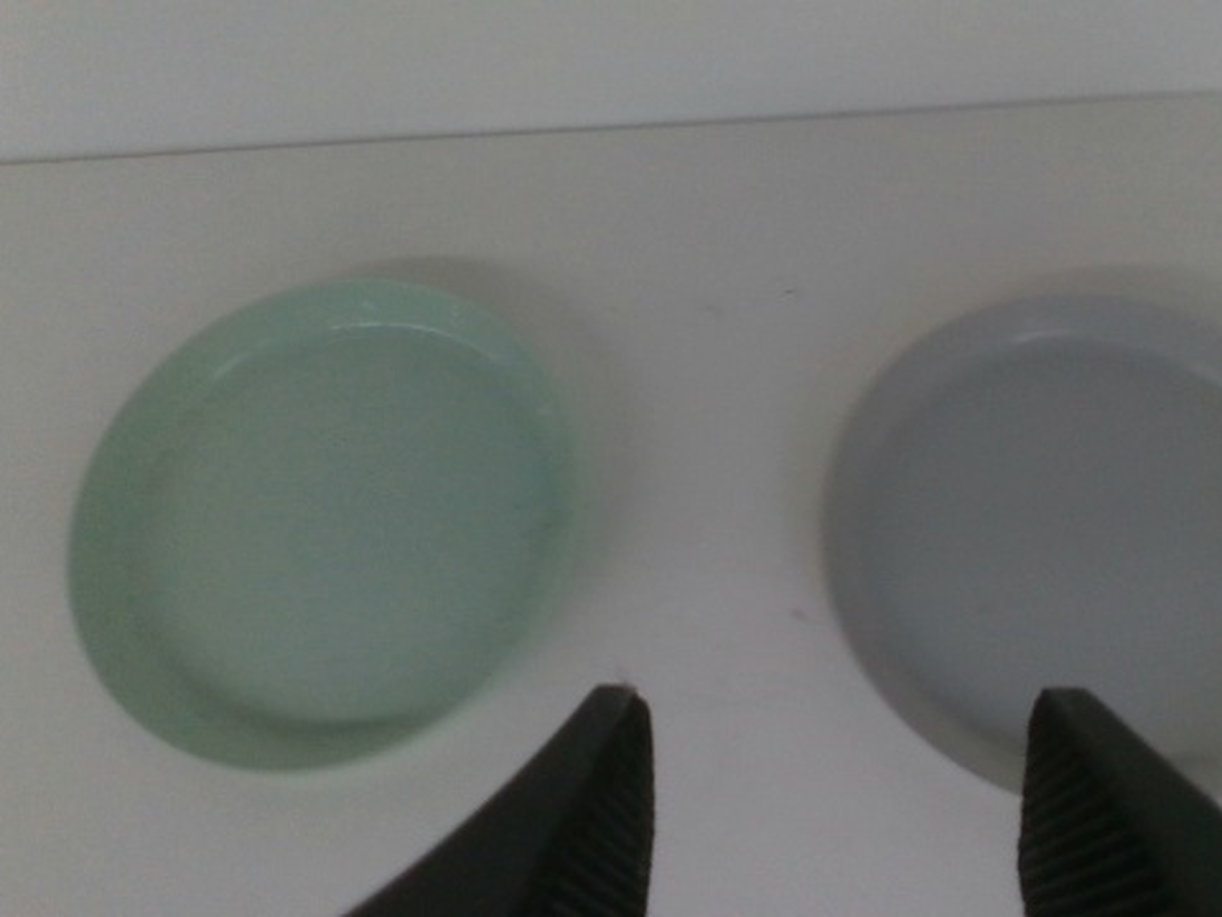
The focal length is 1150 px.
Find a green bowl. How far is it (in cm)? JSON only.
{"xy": [319, 520], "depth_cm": 43.3}
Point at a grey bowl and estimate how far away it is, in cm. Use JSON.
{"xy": [1095, 536], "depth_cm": 41.6}
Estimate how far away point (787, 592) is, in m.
0.412
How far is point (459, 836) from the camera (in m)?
0.085
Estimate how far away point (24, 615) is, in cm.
42.7
